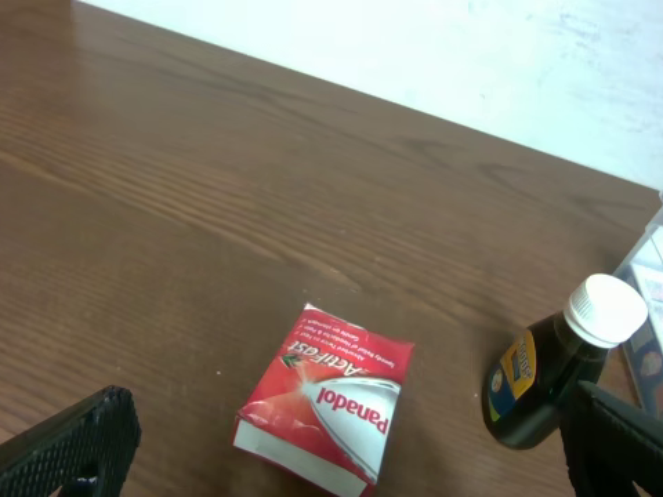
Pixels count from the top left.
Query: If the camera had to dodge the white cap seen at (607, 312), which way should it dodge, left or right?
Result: left
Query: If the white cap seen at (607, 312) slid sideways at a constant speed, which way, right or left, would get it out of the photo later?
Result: left
